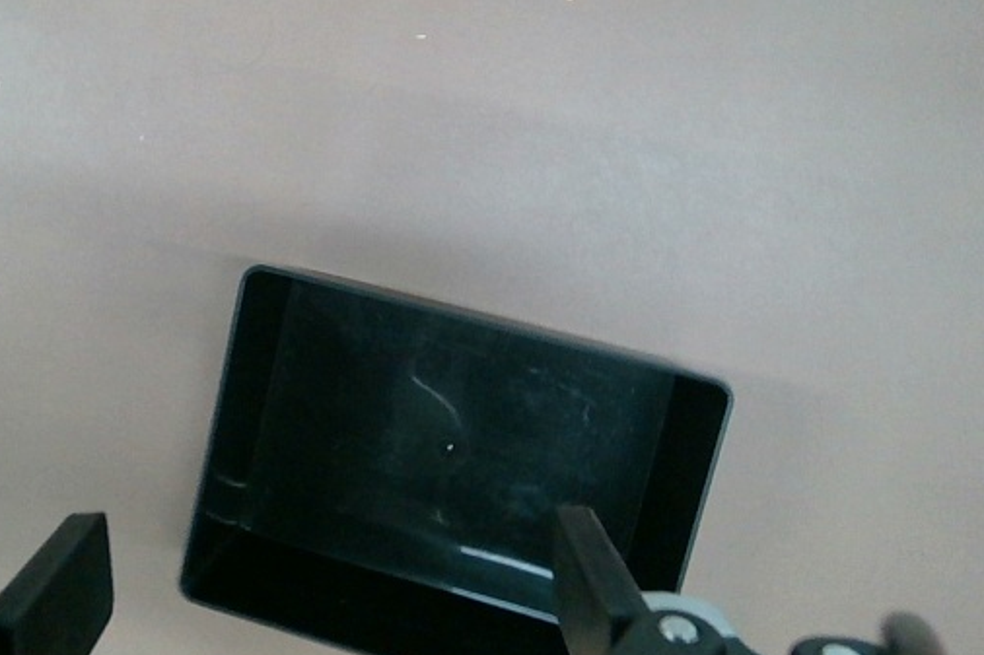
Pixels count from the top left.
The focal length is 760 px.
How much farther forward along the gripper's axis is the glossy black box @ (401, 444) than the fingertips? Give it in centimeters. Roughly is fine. ~42 cm.
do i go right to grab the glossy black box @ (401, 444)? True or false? True.
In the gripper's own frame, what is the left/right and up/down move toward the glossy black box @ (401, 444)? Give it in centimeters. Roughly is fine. 3 cm right; 14 cm down.
